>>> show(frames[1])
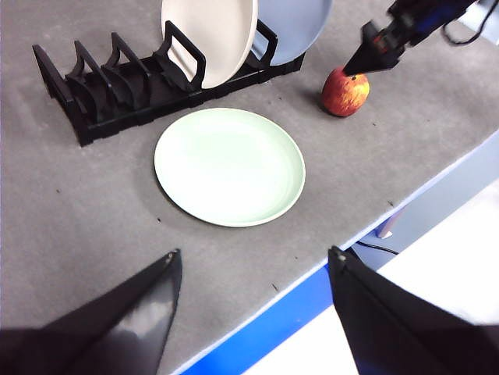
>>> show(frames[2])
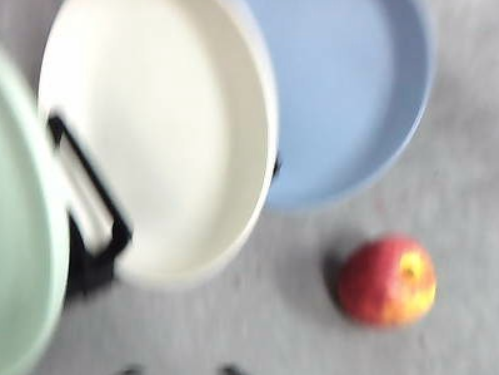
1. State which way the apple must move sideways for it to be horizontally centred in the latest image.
left
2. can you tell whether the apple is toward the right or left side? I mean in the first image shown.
right
